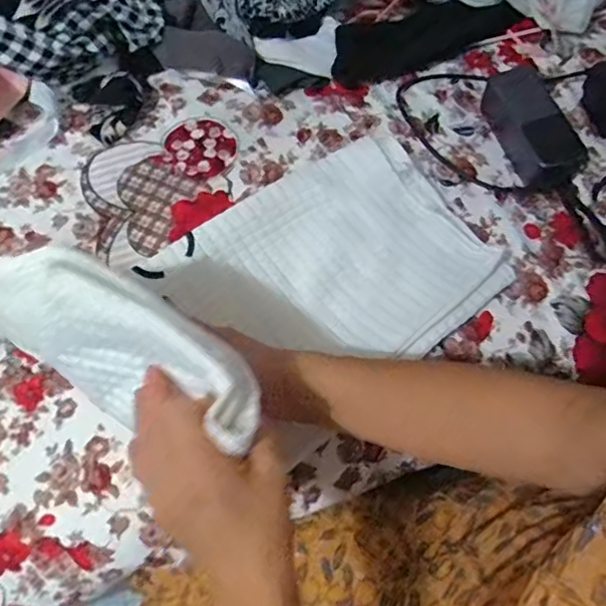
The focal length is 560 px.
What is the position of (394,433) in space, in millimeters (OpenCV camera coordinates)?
(67, 95, 411)

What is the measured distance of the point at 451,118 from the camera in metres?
0.60

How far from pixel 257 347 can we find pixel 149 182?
0.24m

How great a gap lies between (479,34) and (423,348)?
0.41m

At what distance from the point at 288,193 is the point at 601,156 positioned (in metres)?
0.33

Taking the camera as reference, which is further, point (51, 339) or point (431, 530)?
point (431, 530)

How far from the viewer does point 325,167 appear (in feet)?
1.81

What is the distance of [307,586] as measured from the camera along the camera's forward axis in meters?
0.48

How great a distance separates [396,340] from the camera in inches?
19.24

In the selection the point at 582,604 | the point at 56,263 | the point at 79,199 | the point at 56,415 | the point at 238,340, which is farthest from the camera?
the point at 79,199

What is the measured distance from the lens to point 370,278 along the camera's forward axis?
0.52m

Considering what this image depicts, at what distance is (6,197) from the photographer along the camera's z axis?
0.57m

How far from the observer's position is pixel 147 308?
1.190 ft

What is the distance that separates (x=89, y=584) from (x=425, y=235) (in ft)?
1.33

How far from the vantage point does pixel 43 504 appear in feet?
1.50

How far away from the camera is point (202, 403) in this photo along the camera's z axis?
34.3 cm

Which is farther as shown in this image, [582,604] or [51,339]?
[51,339]

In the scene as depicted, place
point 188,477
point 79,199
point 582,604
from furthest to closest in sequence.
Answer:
point 79,199
point 188,477
point 582,604

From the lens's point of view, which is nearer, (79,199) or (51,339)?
(51,339)

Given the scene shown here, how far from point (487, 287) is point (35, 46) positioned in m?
0.48

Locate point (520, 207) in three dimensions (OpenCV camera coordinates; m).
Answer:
(0.218, -0.097, 0.552)

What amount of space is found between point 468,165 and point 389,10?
23.6 centimetres

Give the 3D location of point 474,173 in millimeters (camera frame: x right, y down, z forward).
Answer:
(178, -135, 571)
